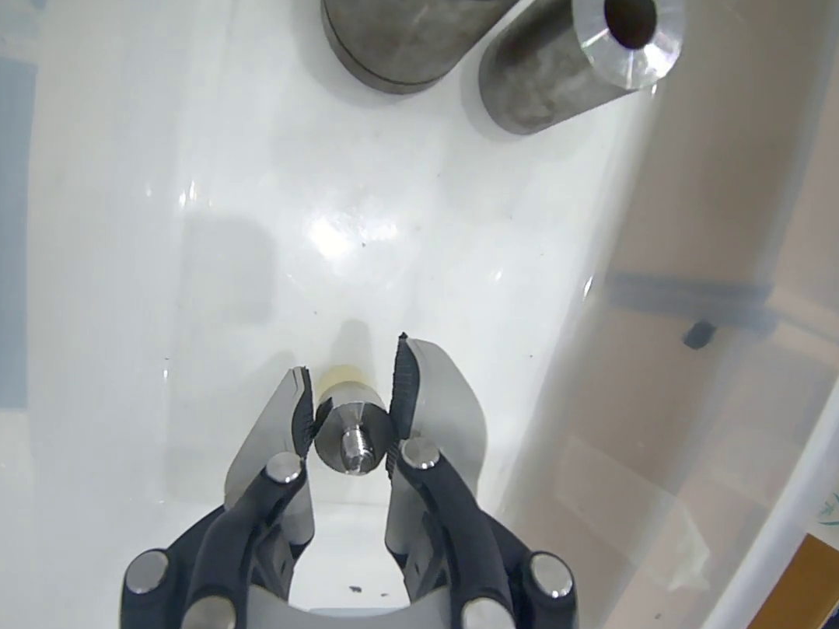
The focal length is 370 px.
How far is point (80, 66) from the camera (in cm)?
10.9
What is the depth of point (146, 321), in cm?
13.7
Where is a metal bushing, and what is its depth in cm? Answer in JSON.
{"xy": [581, 48], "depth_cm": 8.8}
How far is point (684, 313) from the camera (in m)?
0.125
